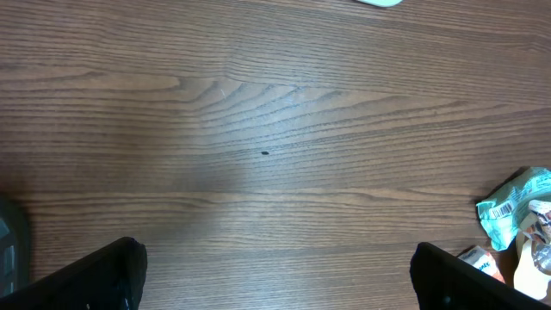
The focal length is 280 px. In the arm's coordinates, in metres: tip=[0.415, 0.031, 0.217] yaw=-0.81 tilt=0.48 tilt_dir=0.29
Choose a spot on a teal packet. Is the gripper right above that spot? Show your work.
Teal packet: pixel (504, 210)
Going straight down, the gripper lands at: (229, 178)
Gap right in the picture ≈ 0.367 m
Gap up in the picture ≈ -0.045 m
Picture right, in the arm's axes = (cos(yaw), sin(yaw)) = (cos(-0.81), sin(-0.81)) = (0.689, -0.724)
Picture up, in the arm's axes = (-sin(yaw), cos(yaw)) = (0.724, 0.689)
Move = gap right × picture right + gap up × picture up = 0.367 × (0.689, -0.724) + (-0.045) × (0.724, 0.689) = (0.220, -0.297) m
New position = tip + move = (0.415, 0.031) + (0.220, -0.297) = (0.635, -0.266) m
Distance to move = √(0.220² + (-0.297)²) = 0.370 m
Lined up (within 0.02 m)? 0.370 ≥ 0.02, so no
